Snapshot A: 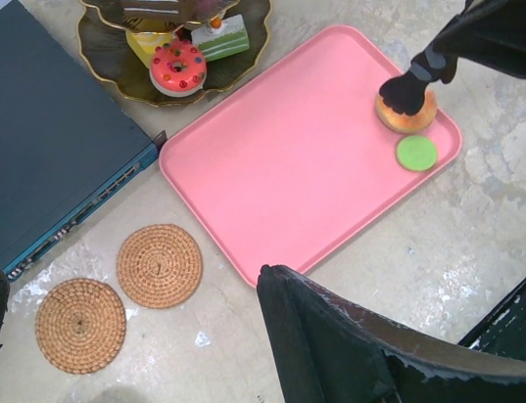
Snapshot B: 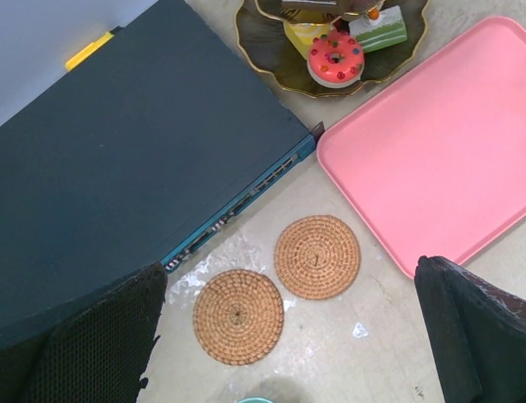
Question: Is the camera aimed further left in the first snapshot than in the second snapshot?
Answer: no

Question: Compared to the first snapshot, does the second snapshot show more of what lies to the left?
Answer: yes

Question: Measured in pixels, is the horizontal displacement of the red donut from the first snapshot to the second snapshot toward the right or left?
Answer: right

